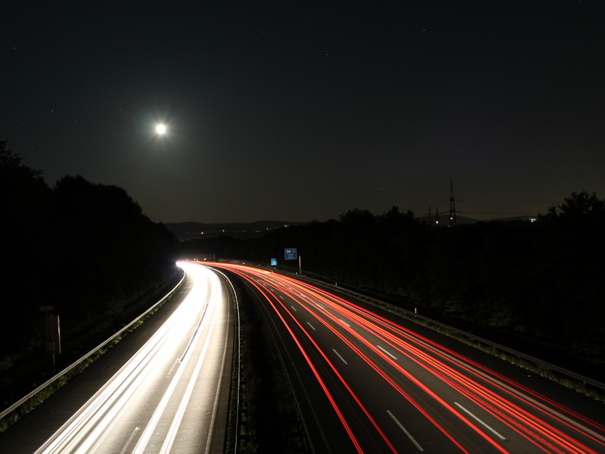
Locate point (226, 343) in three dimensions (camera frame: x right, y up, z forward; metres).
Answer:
(-5.06, -7.85, 26.56)

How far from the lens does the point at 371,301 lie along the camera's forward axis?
144 feet

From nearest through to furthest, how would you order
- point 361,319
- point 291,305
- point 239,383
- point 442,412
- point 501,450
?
point 501,450 < point 442,412 < point 239,383 < point 361,319 < point 291,305

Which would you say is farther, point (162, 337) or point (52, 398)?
point (162, 337)

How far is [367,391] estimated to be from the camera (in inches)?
676

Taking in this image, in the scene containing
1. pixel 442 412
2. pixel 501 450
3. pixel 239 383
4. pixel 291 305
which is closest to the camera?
pixel 501 450

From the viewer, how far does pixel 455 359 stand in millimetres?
21842

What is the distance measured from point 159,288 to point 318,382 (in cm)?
5407

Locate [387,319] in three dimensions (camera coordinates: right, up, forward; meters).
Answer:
(7.40, -8.15, 34.16)

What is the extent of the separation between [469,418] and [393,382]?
444cm

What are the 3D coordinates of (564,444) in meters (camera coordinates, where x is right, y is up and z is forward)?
(8.27, -6.90, 12.27)

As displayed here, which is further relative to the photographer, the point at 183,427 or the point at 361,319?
the point at 361,319

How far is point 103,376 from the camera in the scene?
784 inches

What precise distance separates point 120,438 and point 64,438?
186cm

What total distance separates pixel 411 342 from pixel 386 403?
1081 cm

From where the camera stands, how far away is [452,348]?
24.0m

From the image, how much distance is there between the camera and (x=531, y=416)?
14298 millimetres

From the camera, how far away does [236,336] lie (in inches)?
1083

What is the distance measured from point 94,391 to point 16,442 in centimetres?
454

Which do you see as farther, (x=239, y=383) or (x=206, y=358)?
(x=206, y=358)

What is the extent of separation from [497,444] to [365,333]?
54.6ft

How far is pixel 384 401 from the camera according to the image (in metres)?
16.0

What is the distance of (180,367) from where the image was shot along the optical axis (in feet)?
69.8
